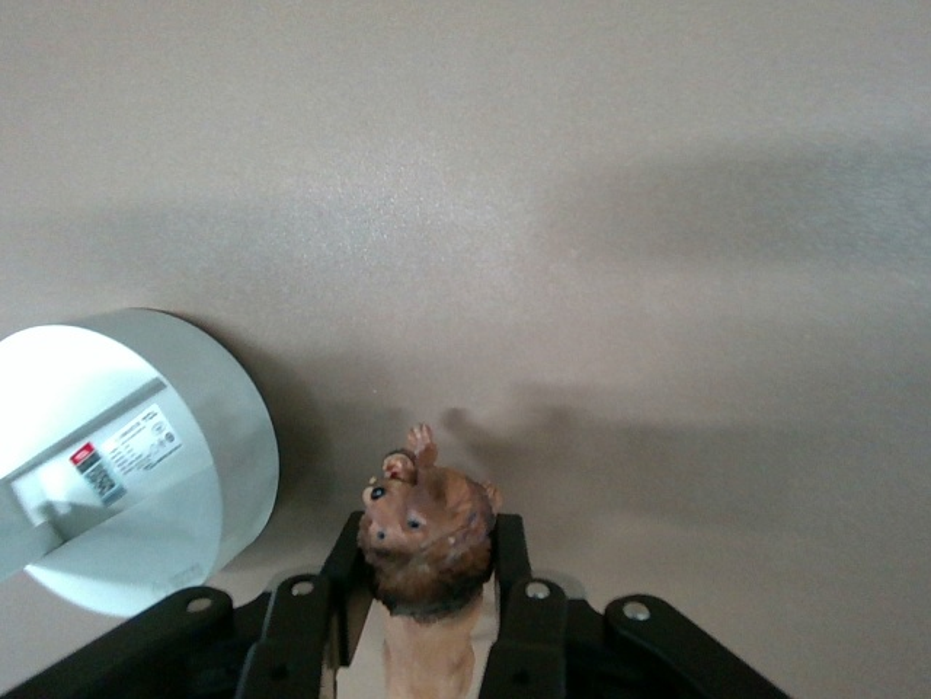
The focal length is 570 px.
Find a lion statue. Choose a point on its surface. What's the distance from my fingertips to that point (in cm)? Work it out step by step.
Where the fingertips would meet: pixel (434, 569), depth ≈ 16.4 cm
Lion statue: pixel (425, 533), depth ≈ 12.4 cm
Forward = object depth − fingertip depth = 12.4 − 16.4 = -4.0 cm
Right of the fingertips ≈ 0.1 cm
Down from the fingertips ≈ -2.3 cm
Distance = √(forward² + right² + down²) = √((-4.0)² + 0.1² + (-2.3)²) = 4.6 cm
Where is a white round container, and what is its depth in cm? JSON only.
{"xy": [137, 481], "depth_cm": 19.9}
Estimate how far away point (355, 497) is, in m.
0.224
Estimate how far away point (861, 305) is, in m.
0.168
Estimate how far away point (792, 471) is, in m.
0.184
